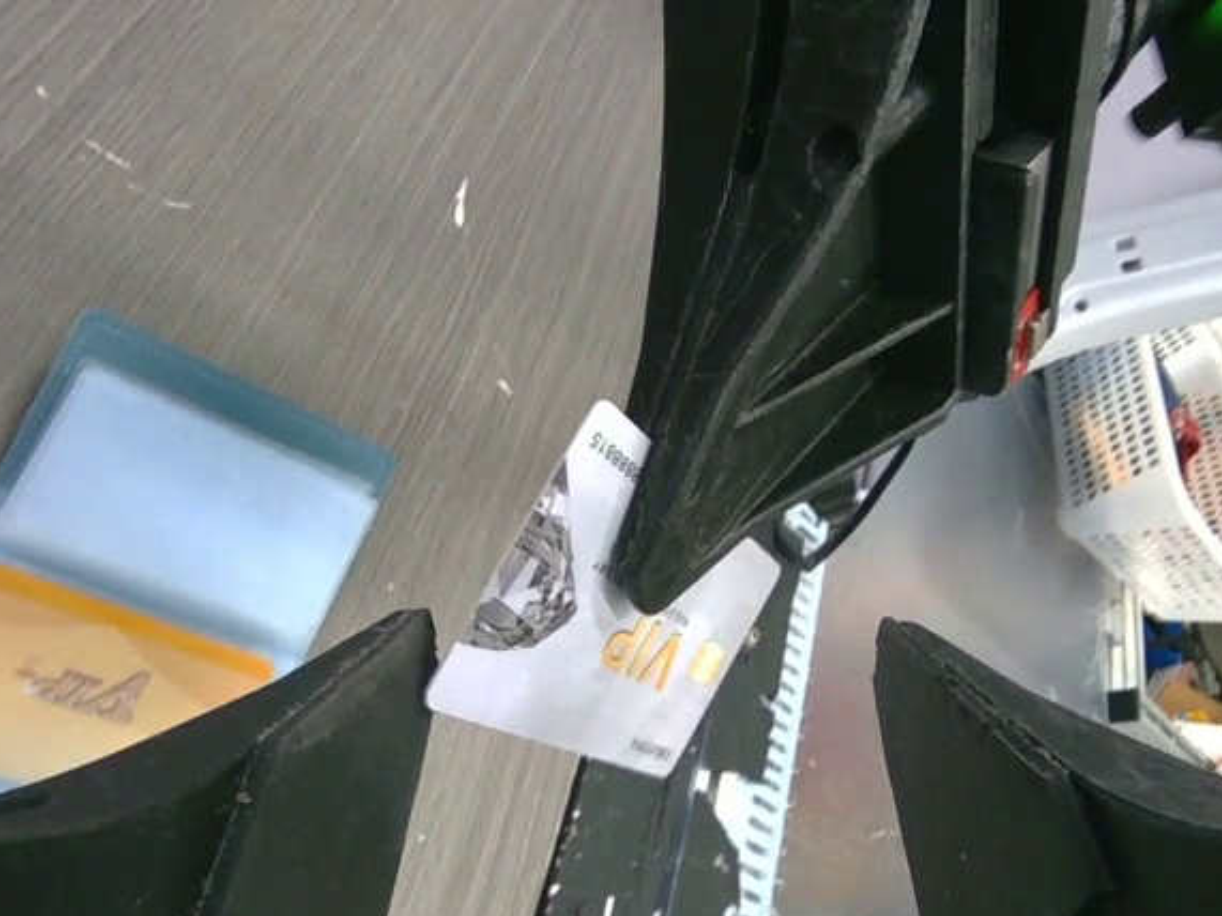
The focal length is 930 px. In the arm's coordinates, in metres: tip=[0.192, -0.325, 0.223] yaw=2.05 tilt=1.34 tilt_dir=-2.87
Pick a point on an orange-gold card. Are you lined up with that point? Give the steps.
Orange-gold card: at (65, 675)
Going straight down, the gripper lands at: (574, 653)
Offset right in the image ≈ -0.050 m
Offset up in the image ≈ 0.019 m (as if seen from straight overhead; perspective puts the point's pixel below the landing spot)
Image right, in the arm's axes = (cos(yaw), sin(yaw)) = (cos(2.05), sin(2.05)) = (-0.461, 0.887)
Image up, in the arm's axes = (-sin(yaw), cos(yaw)) = (-0.887, -0.461)
Move = offset right × image right + offset up × image up = -0.050 × (-0.461, 0.887) + 0.019 × (-0.887, -0.461) = (0.006, -0.053) m
Target = tip + move = (0.192, -0.325) + (0.006, -0.053) = (0.198, -0.378) m
Distance to move = √(0.006² + (-0.053)²) = 0.053 m
Lined up (within 0.02 m)? 0.053 ≥ 0.02, so no
